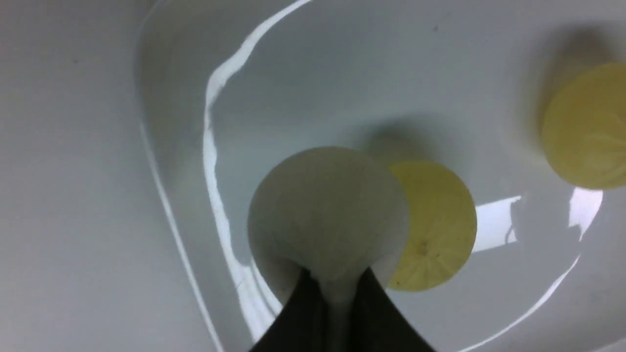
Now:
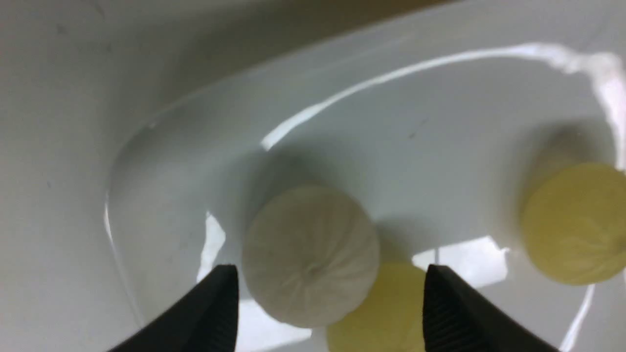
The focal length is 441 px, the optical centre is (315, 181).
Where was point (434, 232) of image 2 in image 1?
[453, 133]
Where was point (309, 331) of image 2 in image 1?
hidden
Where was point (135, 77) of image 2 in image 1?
out of view
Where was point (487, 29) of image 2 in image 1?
out of view
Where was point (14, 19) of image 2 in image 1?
out of view
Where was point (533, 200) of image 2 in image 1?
[553, 100]
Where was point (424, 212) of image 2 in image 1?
[444, 114]
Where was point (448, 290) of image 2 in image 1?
on the gripper
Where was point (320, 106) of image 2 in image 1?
out of view
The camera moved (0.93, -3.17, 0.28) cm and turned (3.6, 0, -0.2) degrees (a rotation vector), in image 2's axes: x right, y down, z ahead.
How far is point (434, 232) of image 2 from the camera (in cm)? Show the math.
In image 1: (453, 133)
Lens distortion: small
Corrected for the turn = (453, 133) rotated by (-3.6, 0, 0.2) degrees = (452, 161)
Disparity in y = 161 - 232 = -71 px
Pixels from centre = 161 - 181 = -20 px
Depth = (focal length * move down - pixels from centre * move ahead) / disparity = (441 * (-3.17) - (-20) * 0.28) / (-71) = (-1397.97 - (-5.6)) / (-71) = -1392.37 / (-71) = 19.6 cm
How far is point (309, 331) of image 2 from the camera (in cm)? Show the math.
In image 1: hidden, so can't triangulate
Estimated depth: about 20.0 cm
